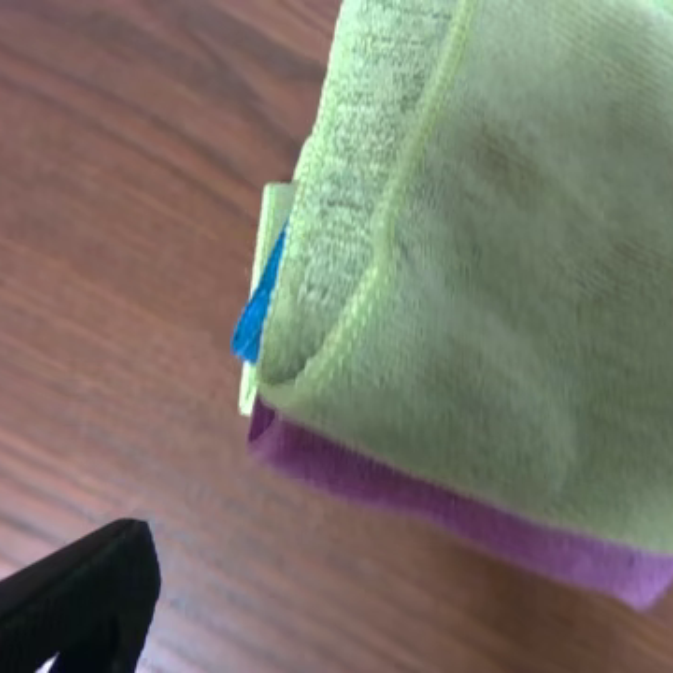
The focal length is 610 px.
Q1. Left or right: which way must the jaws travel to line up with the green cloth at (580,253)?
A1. Right.

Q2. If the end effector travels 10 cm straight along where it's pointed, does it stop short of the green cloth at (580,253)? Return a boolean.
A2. False

